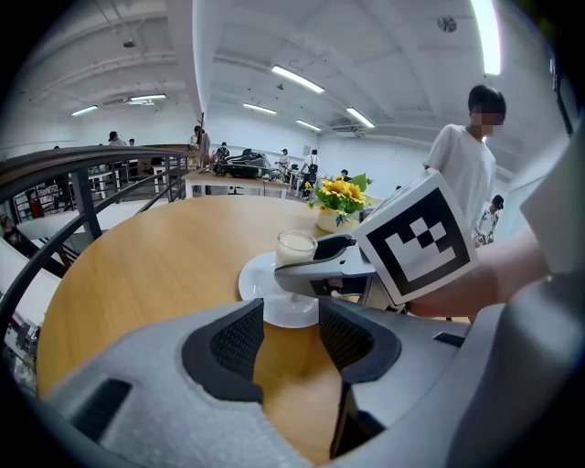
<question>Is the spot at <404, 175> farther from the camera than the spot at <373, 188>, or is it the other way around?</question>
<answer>The spot at <373, 188>.</answer>
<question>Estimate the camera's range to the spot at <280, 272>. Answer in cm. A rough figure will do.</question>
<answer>About 15 cm.</answer>
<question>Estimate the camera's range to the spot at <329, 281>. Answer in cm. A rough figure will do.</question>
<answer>About 12 cm.</answer>
